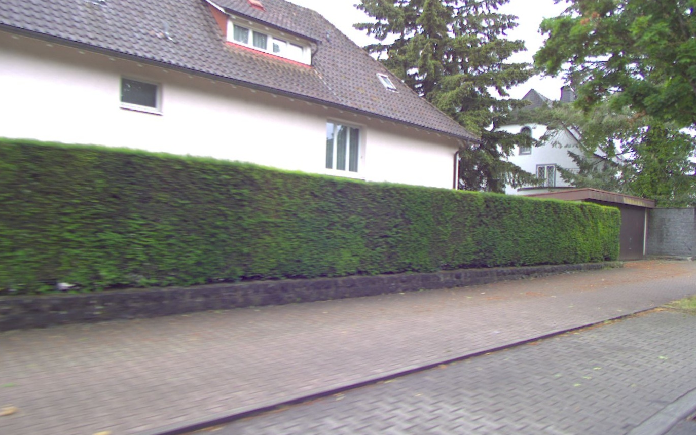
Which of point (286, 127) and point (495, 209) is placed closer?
point (495, 209)

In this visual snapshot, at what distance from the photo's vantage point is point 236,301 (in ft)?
24.7

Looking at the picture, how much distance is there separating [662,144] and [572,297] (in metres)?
19.8

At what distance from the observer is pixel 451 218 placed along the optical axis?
11295 mm

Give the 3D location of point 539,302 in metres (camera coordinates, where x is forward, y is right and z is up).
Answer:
(9.13, 3.44, -1.49)

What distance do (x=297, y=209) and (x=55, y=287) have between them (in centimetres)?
371

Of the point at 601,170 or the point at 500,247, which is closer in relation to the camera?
the point at 500,247

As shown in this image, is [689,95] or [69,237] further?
[689,95]

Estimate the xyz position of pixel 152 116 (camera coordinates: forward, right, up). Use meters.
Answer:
(12.46, -4.88, 2.41)

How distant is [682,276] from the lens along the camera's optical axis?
1504cm

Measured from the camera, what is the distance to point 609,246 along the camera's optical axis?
55.6 ft

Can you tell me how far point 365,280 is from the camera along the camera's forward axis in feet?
30.7

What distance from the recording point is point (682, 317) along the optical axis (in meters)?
8.56

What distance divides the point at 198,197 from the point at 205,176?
1.00 feet

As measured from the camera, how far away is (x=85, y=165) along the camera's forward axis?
6.29 meters

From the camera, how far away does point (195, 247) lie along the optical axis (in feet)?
23.8

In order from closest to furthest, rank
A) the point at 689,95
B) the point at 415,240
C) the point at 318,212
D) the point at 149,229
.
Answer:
the point at 149,229, the point at 318,212, the point at 415,240, the point at 689,95

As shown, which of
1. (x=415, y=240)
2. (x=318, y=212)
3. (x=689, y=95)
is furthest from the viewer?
(x=689, y=95)

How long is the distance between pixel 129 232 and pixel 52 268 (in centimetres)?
99

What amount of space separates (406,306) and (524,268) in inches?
239

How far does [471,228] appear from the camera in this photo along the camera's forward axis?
38.7 feet

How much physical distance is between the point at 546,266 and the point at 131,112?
11.4m

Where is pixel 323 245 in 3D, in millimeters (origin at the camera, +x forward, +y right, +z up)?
(8818, -442, -472)
